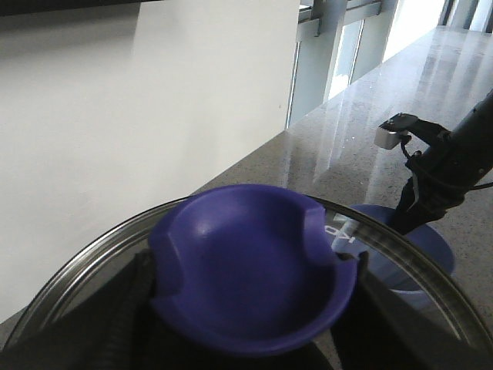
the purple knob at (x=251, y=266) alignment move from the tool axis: Right by 0.1cm / up by 1.2cm.
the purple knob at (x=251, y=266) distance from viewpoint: 10.2cm.
